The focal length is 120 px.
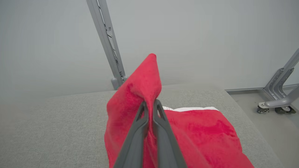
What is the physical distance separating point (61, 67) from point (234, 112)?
68.7 cm

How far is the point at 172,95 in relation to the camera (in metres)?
0.376

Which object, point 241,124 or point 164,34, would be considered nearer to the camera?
point 241,124

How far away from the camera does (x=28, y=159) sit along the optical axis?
0.816ft

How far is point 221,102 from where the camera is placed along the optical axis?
0.333 metres

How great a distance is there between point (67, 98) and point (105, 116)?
189 mm

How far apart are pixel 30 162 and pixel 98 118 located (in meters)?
0.169

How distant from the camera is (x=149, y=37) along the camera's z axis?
1.482 feet

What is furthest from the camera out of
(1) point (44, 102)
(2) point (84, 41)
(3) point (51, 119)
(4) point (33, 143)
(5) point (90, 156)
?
(2) point (84, 41)

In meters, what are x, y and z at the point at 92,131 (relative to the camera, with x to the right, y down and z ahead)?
(-0.144, 0.098, 0.290)

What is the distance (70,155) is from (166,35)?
0.482m

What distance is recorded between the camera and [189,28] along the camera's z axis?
1.435ft

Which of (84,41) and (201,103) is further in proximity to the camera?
(84,41)

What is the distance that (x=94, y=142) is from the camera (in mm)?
269

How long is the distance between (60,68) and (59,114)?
0.930ft

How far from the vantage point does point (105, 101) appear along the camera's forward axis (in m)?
0.375

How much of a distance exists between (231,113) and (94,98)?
1.362 ft

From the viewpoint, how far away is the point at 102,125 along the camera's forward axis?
0.990 feet

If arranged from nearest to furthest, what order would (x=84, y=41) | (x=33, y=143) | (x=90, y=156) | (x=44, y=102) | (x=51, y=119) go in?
(x=90, y=156), (x=33, y=143), (x=51, y=119), (x=44, y=102), (x=84, y=41)

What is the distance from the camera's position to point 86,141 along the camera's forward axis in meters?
0.271

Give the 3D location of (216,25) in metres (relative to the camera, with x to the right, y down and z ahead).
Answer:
(0.257, -0.258, 0.432)

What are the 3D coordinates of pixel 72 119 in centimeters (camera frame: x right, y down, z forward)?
(-21.7, 7.6, 32.4)

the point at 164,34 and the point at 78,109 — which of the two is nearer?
the point at 78,109
